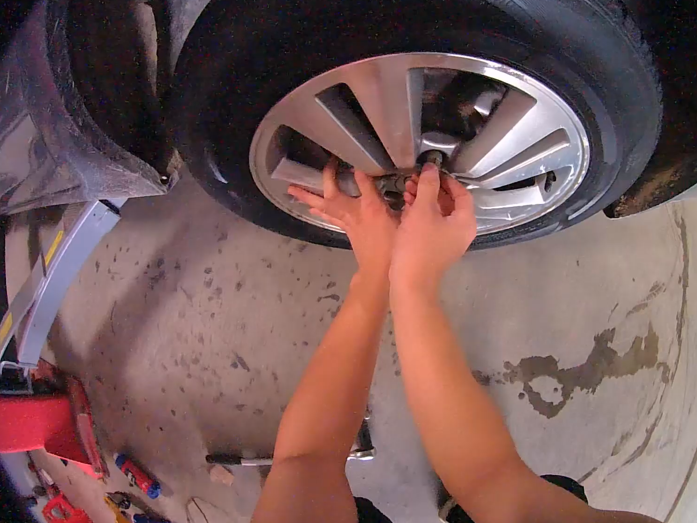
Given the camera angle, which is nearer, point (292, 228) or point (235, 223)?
point (292, 228)

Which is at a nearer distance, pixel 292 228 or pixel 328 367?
pixel 328 367

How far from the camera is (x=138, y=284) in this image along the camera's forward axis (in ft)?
2.211

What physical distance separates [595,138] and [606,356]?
0.844 meters

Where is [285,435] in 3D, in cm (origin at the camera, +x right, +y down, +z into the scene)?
(-7.8, 19.3, 27.6)

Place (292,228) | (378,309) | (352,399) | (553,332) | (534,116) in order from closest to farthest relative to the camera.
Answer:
(534,116)
(352,399)
(378,309)
(292,228)
(553,332)

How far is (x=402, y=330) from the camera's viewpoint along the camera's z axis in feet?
0.914

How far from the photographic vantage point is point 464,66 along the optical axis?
0.534 feet

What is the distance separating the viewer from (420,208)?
26.9 centimetres

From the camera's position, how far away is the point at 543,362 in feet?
2.102

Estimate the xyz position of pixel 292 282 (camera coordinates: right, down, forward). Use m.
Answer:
(-0.138, 0.050, 0.694)

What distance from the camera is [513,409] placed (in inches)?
23.98

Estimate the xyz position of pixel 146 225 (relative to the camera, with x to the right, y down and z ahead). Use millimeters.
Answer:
(-617, -105, 707)

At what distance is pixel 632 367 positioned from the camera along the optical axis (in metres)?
0.614

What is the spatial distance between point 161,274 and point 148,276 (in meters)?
0.055

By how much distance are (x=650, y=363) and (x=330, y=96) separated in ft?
4.577

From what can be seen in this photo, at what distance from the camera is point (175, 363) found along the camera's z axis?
2.066ft

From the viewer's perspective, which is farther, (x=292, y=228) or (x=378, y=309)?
(x=292, y=228)

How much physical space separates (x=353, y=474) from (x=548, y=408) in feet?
1.891

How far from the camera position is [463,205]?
28.9 centimetres

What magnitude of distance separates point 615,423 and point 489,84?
1142 mm

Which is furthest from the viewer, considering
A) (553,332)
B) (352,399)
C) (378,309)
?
(553,332)

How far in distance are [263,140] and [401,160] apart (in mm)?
144
